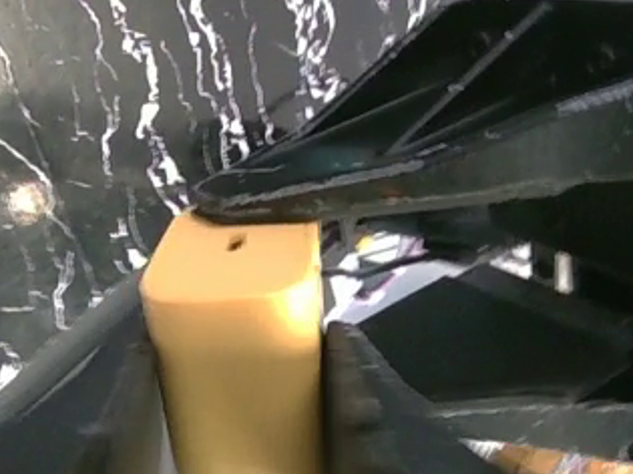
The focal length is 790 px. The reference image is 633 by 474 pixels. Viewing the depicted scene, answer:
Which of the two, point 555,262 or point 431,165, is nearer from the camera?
point 431,165

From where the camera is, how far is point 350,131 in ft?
0.500

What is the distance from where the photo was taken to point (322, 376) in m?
0.127

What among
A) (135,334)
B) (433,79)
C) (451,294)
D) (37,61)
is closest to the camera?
(135,334)

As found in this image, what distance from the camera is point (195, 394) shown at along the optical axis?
0.121 m

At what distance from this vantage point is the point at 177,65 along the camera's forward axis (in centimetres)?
45.6

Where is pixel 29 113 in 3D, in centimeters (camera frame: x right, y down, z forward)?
(-14.2, -6.1, 37.5)

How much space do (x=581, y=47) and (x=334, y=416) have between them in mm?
85

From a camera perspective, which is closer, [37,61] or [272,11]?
[37,61]

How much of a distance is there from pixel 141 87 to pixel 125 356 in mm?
348

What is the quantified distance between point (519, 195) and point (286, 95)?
432mm

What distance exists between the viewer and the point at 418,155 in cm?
13.8

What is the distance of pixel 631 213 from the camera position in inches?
6.53

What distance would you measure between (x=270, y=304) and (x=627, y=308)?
0.100 m

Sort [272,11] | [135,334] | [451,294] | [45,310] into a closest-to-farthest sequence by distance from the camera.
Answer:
1. [135,334]
2. [451,294]
3. [45,310]
4. [272,11]

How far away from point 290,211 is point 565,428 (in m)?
0.068

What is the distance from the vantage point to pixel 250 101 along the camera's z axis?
0.519 metres

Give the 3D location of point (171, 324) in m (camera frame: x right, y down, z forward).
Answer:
(-0.022, 0.013, 0.117)

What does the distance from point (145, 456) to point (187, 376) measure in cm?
1.5

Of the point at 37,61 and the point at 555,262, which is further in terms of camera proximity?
the point at 37,61

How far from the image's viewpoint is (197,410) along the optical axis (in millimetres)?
122

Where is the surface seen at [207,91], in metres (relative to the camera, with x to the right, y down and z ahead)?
(-0.068, -0.091, 0.483)

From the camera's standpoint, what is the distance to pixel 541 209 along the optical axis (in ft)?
0.608
